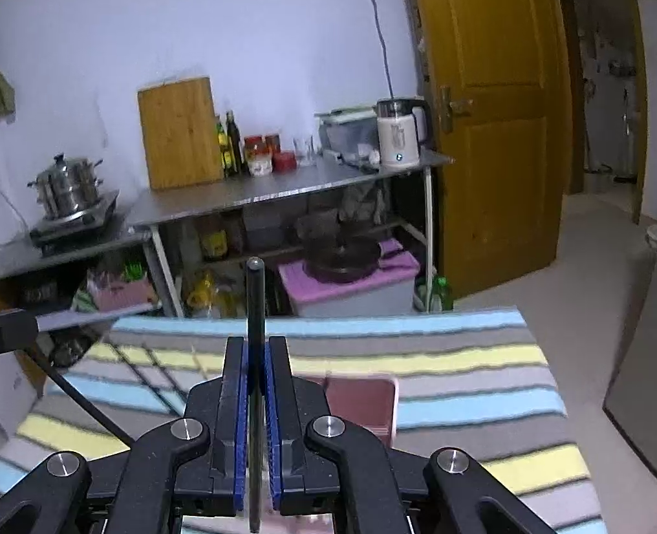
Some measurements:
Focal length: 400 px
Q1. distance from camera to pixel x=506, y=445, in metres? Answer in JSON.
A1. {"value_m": 0.39}

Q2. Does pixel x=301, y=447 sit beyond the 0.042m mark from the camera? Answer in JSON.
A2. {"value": true}

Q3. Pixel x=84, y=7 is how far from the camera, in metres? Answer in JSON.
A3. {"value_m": 1.17}

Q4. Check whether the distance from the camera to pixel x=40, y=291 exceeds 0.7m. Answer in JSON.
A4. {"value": true}

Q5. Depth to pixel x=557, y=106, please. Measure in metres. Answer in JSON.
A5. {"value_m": 1.65}

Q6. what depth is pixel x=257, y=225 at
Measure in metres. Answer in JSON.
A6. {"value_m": 1.65}

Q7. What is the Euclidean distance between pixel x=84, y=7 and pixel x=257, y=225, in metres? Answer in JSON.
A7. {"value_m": 1.24}

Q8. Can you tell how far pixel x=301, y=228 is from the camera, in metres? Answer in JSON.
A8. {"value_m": 1.71}

